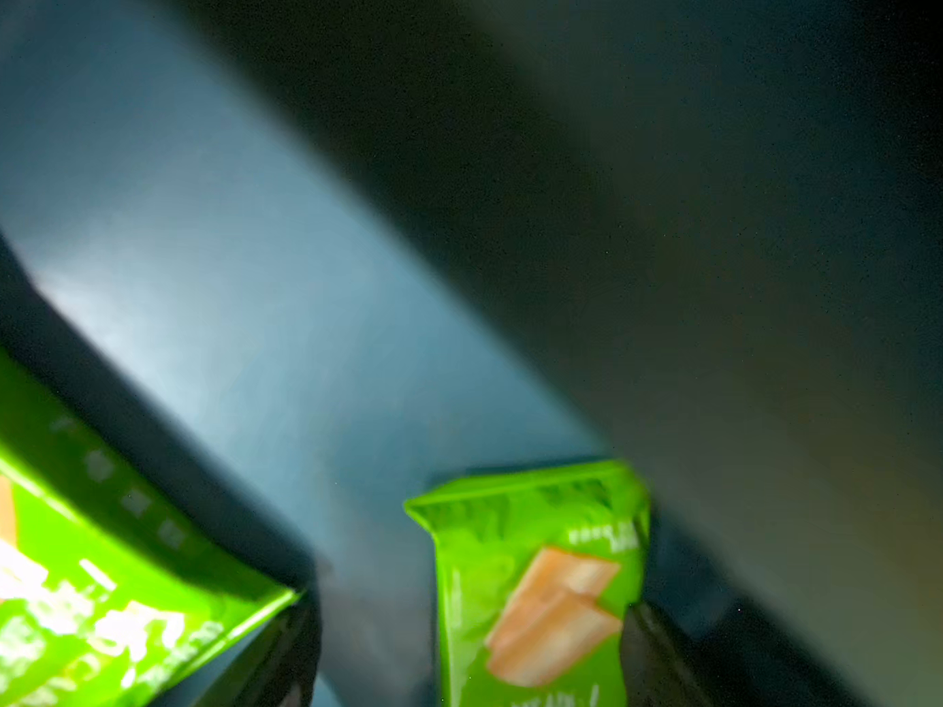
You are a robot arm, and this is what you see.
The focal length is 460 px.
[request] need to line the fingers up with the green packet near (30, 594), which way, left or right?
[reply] left
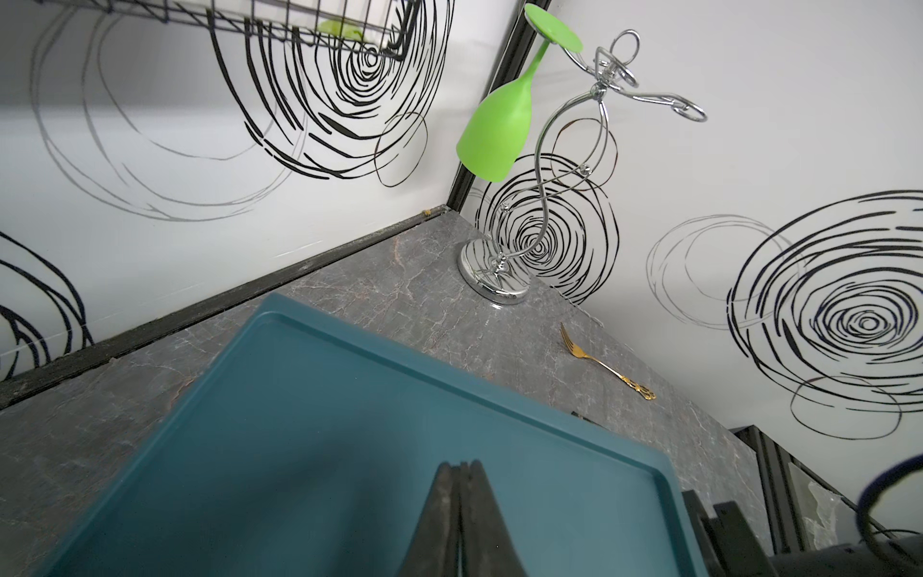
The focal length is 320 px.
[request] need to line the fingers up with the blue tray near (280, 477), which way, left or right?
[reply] left
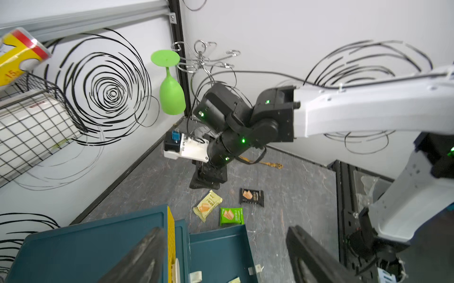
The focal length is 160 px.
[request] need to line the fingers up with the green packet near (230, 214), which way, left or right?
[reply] right
